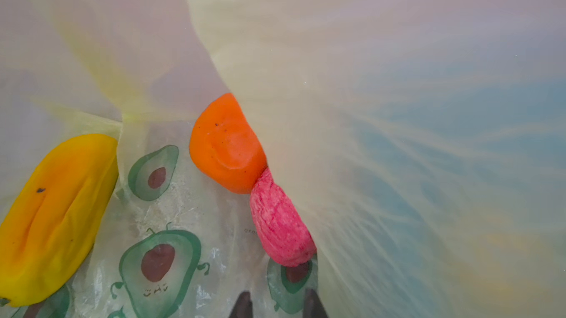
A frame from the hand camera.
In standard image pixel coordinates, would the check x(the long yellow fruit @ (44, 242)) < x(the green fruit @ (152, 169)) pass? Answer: Yes
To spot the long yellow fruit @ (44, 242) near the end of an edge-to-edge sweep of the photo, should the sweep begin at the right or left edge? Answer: Right
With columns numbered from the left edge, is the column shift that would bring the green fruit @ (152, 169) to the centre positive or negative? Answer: Positive
